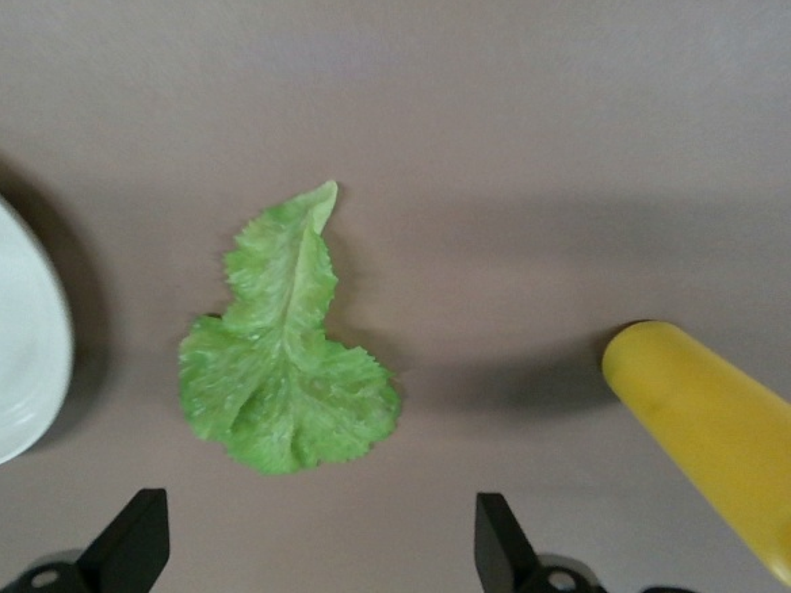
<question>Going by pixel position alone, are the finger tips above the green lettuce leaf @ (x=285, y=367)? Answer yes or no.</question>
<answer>no</answer>
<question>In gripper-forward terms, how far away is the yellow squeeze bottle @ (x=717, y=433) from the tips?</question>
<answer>3.6 cm</answer>
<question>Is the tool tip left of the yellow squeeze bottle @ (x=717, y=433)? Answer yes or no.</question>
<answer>yes</answer>
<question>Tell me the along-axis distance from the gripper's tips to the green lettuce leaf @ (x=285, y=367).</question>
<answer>11.9 cm</answer>
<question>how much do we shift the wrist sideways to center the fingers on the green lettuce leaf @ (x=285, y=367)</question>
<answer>left: 2.8 cm</answer>
